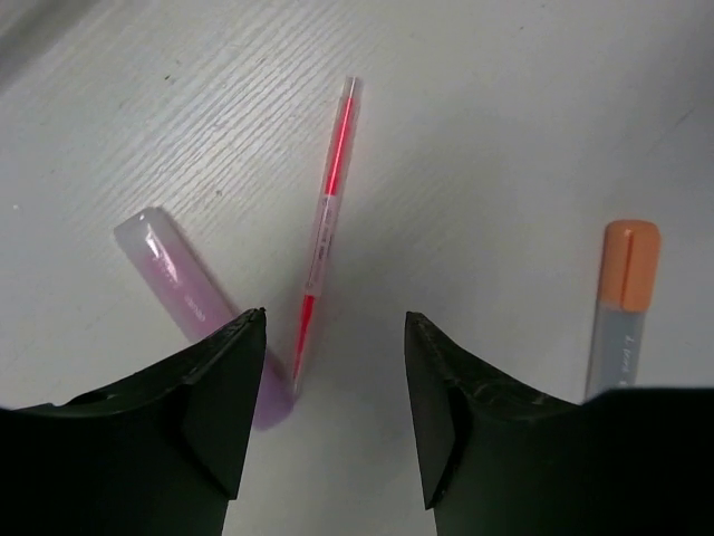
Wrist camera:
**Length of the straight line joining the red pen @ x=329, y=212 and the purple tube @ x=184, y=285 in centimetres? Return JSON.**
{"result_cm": 7.4}

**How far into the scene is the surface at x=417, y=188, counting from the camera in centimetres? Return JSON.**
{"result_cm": 21.3}

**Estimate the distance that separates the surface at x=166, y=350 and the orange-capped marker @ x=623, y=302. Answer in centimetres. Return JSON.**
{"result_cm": 23.1}

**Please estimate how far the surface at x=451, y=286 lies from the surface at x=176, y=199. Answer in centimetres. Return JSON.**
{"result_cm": 14.0}

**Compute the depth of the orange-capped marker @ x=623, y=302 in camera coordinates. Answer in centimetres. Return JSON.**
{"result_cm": 22.1}

